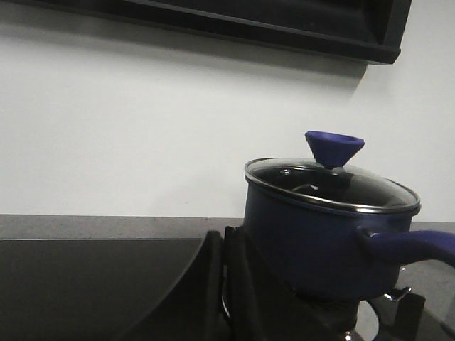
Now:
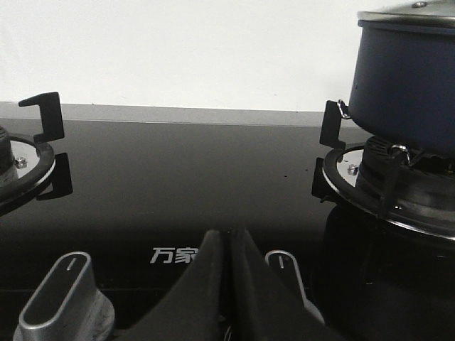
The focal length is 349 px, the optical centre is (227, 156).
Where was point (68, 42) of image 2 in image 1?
out of view
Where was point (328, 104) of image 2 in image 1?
[227, 230]
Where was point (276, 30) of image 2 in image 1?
[187, 148]
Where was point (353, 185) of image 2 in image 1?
hidden
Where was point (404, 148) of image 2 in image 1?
hidden
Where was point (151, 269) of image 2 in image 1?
out of view
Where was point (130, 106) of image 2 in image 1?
[38, 215]
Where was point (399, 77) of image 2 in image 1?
[272, 230]
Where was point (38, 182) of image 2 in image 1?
out of view
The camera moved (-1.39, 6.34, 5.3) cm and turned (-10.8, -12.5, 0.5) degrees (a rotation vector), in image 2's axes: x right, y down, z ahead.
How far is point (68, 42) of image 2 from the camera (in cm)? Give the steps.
Same point in image 1: out of view, so can't triangulate
Depth ≈ 51.5 cm
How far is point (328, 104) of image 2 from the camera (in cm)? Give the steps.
Same point in image 1: (227, 230)
Lens distortion: small
With the camera's turn undone = (227, 230) rotated by (10.8, 12.5, -0.5) degrees = (304, 164)
Parallax in y = 164 - 104 = 60 px
Pixels from centre = 164 - 156 = 8 px
Depth = (focal length * move down - pixels from centre * move ahead) / parallax = (349 * 6.34 - 8 * 5.3) / 60 = (2212.66 - 42.4) / 60 = 2170.26 / 60 = 36.2 cm
